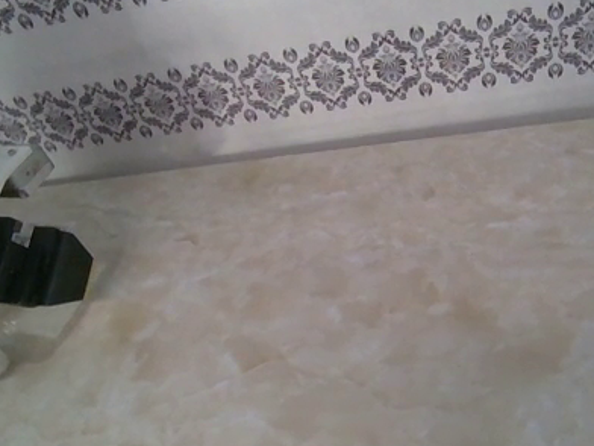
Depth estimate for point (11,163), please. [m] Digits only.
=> 0.473
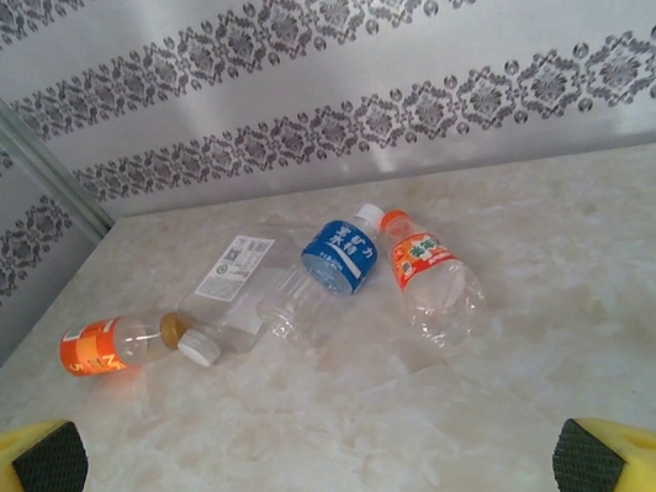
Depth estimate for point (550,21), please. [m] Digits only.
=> 0.436
